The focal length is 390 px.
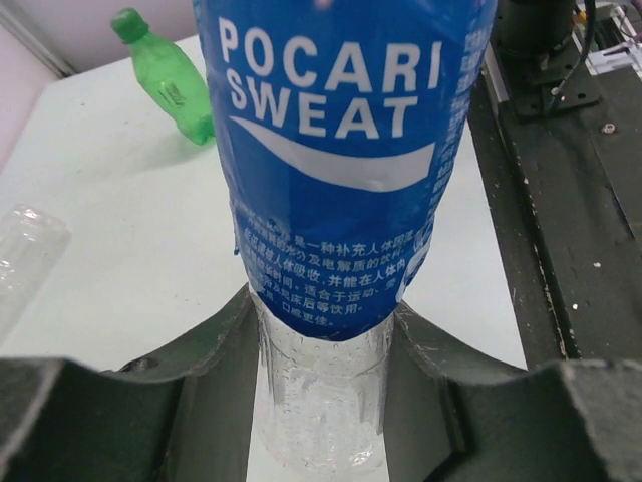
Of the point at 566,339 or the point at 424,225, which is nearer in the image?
the point at 424,225

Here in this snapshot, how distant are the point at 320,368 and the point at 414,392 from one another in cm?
4.1

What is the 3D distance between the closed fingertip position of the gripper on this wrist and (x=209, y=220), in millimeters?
320

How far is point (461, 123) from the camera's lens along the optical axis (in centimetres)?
7.4

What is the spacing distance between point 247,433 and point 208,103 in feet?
1.395

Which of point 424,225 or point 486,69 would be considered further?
point 486,69

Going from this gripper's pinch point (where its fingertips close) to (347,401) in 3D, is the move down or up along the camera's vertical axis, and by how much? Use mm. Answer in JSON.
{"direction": "down", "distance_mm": 35}

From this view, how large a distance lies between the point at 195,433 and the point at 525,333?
0.280 metres

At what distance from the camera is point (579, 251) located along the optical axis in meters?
0.298

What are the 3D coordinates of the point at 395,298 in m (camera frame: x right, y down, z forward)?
(0.018, 0.014, 0.100)

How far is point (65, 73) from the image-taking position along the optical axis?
777 millimetres

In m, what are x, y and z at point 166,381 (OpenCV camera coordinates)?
(-0.024, 0.021, 0.060)

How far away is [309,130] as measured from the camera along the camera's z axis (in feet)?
0.213

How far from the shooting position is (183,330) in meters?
0.381

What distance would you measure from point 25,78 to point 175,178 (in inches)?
18.50

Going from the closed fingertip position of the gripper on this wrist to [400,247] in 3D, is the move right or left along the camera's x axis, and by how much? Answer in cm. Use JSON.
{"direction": "right", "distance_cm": 1.8}

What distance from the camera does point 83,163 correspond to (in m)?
0.570

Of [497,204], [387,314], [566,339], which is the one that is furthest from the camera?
[497,204]

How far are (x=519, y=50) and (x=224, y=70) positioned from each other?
0.422 m

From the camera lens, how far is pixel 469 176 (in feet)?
1.198

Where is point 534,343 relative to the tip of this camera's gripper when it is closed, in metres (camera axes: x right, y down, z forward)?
(0.154, 0.055, 0.133)

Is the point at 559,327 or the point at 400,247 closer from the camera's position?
the point at 400,247

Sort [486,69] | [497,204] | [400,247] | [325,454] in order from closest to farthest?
[400,247], [325,454], [497,204], [486,69]

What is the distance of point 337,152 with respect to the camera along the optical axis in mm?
67

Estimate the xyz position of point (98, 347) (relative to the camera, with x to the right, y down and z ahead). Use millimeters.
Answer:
(-233, 107, 402)

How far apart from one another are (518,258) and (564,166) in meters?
0.095

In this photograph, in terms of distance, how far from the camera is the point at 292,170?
2.78 inches
